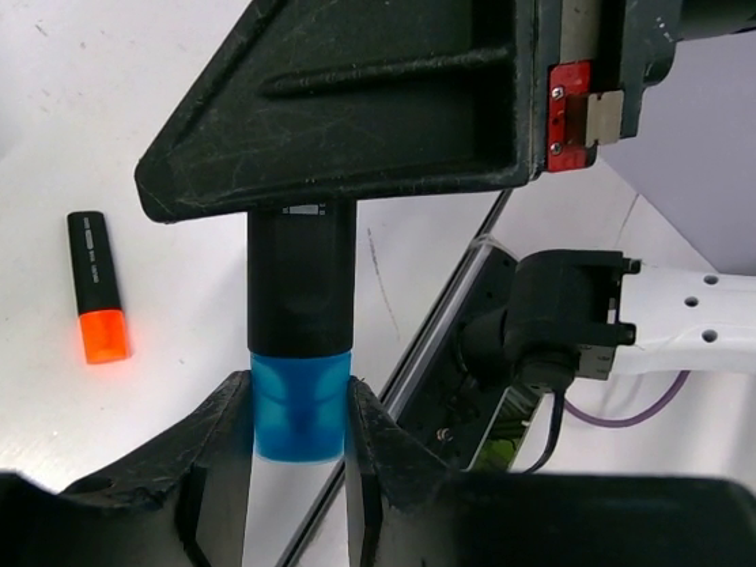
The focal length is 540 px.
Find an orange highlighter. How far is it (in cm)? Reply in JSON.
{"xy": [98, 302], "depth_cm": 34.6}
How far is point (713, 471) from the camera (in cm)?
54.6
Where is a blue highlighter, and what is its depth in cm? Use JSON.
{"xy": [301, 245], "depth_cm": 12.8}
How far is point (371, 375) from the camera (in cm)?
42.8
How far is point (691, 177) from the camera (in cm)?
54.0
